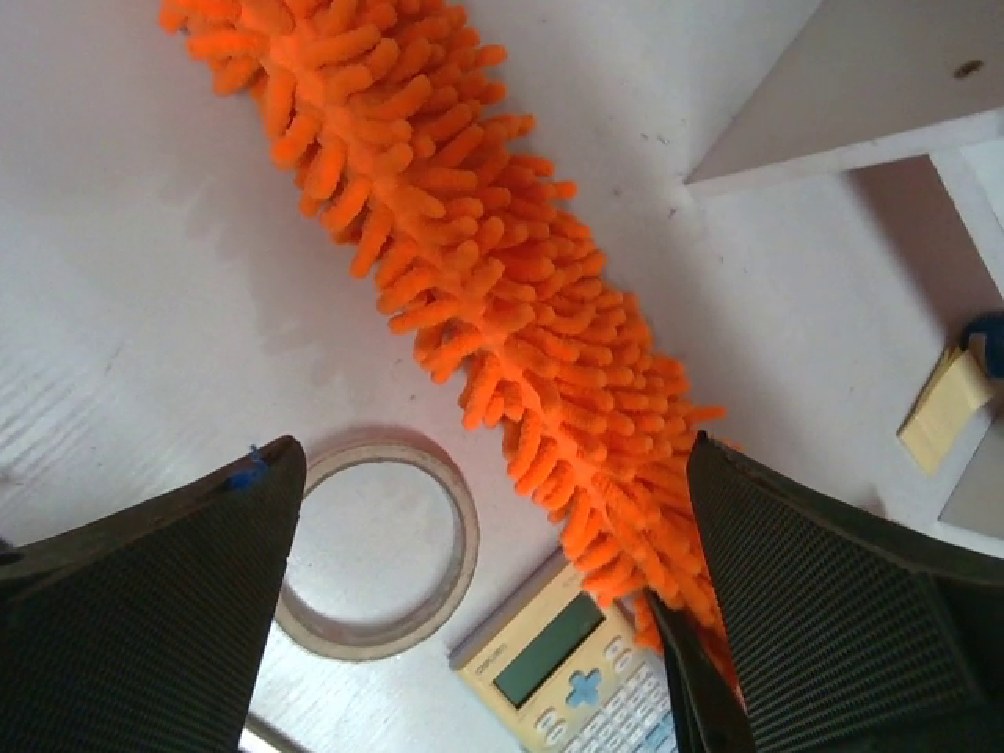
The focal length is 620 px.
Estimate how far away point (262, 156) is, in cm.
22.8
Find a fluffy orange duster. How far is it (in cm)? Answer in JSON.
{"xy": [374, 93], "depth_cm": 20.1}
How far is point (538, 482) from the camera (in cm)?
25.0
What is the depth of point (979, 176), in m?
0.211
